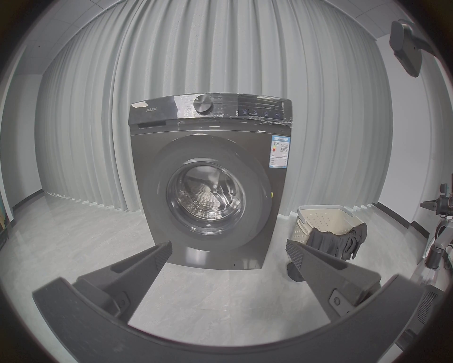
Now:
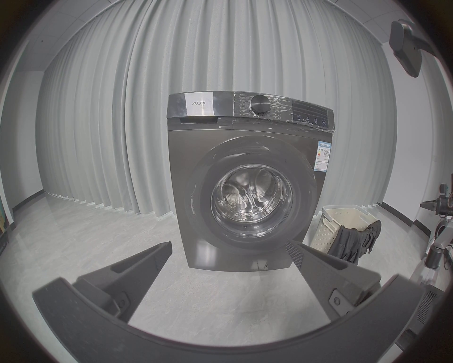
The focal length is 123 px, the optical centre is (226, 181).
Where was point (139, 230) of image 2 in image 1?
[125, 226]
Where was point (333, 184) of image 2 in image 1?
[319, 183]
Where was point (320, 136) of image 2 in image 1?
[274, 130]
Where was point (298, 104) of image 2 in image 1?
[246, 98]
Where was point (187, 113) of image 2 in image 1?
[142, 119]
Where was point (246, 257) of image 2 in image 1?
[211, 255]
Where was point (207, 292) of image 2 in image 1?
[174, 286]
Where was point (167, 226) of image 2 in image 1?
hidden
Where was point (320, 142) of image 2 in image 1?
[274, 137]
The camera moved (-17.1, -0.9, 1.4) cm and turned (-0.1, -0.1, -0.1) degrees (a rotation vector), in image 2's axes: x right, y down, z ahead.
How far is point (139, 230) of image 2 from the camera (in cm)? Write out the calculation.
Same point in image 1: (125, 226)
Lens distortion: too large to triangulate
Depth ≈ 84.3 cm
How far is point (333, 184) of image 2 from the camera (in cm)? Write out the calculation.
Same point in image 1: (319, 183)
Lens distortion: too large to triangulate
Depth ≈ 100.4 cm
